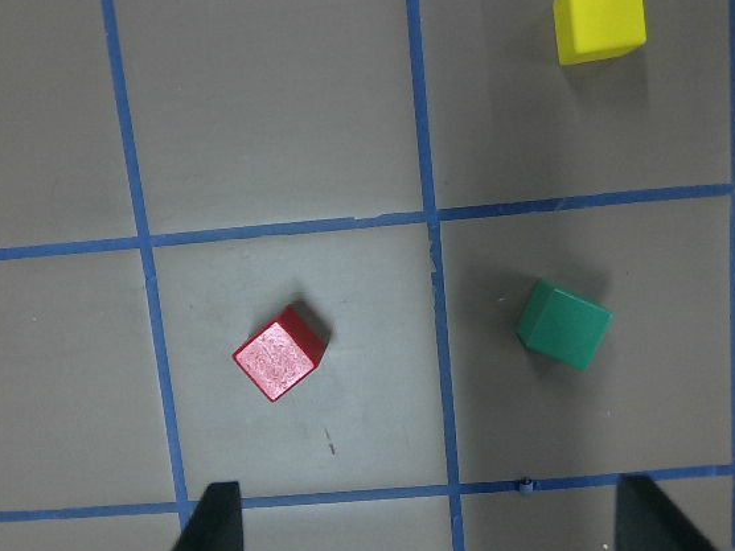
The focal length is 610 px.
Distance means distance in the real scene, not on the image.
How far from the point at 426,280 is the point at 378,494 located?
0.637ft

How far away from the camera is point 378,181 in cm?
49.4

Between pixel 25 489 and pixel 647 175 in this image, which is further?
pixel 25 489

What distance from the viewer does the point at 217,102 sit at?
0.491m

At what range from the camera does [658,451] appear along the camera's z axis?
516 millimetres

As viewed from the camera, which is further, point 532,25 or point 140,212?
point 140,212

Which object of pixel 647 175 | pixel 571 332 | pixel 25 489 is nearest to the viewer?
pixel 571 332

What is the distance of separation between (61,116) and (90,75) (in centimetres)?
4.1

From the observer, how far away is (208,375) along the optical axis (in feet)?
1.737

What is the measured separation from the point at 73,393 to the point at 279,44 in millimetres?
345

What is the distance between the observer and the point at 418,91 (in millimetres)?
481

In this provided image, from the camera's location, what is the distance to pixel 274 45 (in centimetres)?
48.2

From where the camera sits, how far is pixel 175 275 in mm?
517

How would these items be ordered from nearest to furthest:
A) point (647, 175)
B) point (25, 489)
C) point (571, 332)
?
point (571, 332) < point (647, 175) < point (25, 489)

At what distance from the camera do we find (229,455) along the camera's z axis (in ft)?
1.770

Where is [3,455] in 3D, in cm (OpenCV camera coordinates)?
(-32.5, 16.1, 55.1)

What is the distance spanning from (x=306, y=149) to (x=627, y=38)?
0.248 meters

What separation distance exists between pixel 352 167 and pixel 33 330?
0.308 meters

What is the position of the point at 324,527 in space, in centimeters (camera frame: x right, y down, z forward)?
(-3.8, 22.4, 54.5)

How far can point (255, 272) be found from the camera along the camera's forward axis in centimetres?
51.3

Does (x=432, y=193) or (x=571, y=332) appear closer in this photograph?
(x=571, y=332)

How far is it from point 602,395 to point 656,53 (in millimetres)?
277

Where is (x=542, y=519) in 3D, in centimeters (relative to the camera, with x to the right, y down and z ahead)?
(15.2, 21.3, 53.2)
